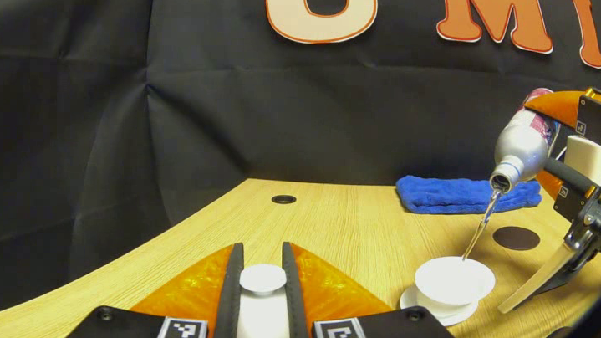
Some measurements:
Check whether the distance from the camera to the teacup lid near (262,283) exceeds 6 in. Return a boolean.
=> False
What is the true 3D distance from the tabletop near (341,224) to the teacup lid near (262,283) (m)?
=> 0.400
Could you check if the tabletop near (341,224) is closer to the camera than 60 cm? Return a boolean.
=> True
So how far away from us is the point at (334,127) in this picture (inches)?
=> 26.0
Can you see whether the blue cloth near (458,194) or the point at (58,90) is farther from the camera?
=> blue cloth near (458,194)
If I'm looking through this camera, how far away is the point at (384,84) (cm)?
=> 58.7
